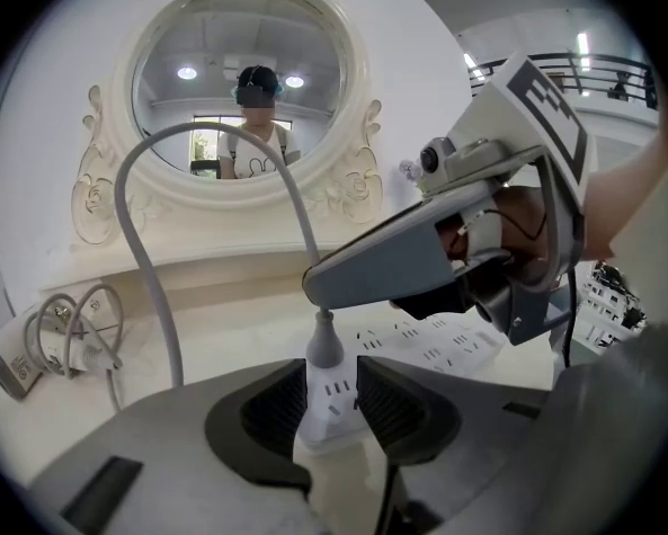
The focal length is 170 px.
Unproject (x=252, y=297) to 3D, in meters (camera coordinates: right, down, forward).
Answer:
(-0.131, 0.049, 0.256)

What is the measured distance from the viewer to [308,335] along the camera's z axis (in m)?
0.19

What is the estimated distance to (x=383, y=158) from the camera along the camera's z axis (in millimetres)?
385

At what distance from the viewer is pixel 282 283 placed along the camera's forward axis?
311 millimetres

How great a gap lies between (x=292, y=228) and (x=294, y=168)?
114 mm

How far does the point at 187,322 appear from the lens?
0.18 meters

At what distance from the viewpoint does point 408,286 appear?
8.9 cm

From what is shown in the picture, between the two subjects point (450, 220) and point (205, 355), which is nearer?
point (450, 220)

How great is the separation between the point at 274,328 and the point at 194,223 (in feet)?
0.77

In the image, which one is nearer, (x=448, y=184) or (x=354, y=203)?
(x=448, y=184)

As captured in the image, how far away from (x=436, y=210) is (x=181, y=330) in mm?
276

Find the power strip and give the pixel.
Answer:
(443,344)

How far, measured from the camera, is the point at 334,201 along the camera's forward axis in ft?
1.16

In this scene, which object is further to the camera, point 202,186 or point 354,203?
point 354,203

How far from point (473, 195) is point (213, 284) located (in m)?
0.37

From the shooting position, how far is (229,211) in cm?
26.1

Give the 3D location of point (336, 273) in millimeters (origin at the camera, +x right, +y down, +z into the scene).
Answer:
(1, 3, 98)

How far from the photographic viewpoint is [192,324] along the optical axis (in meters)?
0.17
